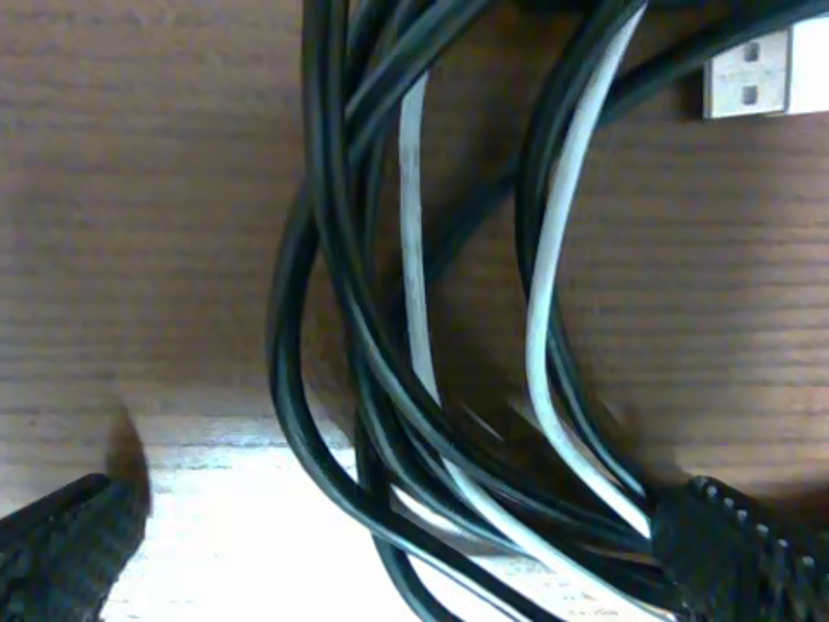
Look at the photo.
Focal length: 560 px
The TCP must translate sideways to align with the white USB plug located at (805,69), by 6.2 cm to the right.
The axial distance from the jaws to the white USB plug located at (805,69) is 2.0 cm.
In the gripper's frame, the white USB plug located at (805,69)'s up/down displacement from the approach line is 6.8 cm up.
